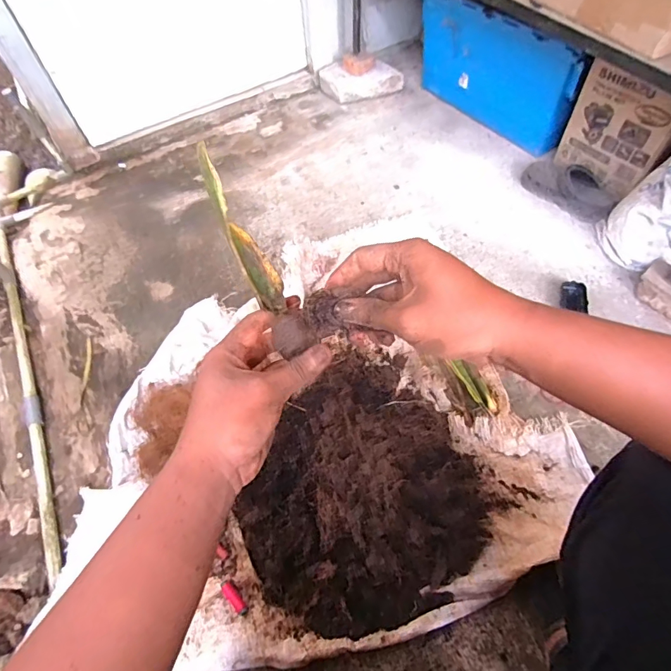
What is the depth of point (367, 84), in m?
1.442
